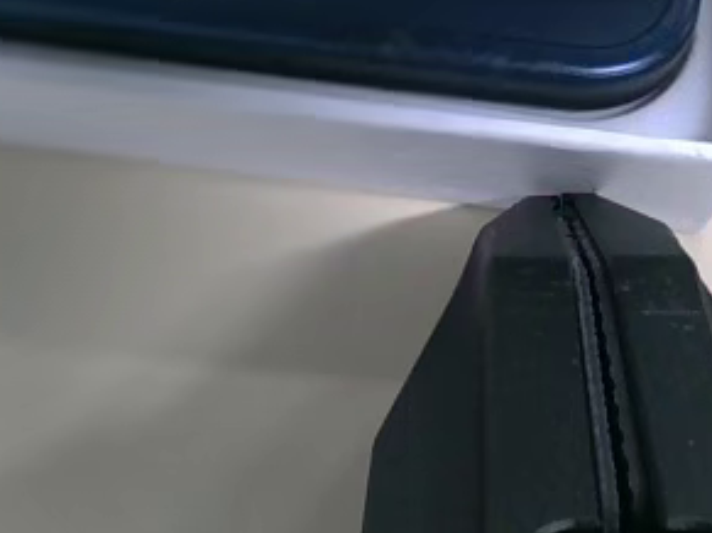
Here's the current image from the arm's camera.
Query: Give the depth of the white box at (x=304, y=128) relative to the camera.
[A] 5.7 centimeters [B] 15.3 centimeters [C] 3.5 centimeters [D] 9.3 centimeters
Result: [D]
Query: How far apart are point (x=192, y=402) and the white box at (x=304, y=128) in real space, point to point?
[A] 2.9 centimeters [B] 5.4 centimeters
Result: [A]
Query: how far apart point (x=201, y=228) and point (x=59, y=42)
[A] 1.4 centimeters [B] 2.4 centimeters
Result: [B]
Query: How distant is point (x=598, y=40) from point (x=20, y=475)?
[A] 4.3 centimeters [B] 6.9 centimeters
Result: [B]
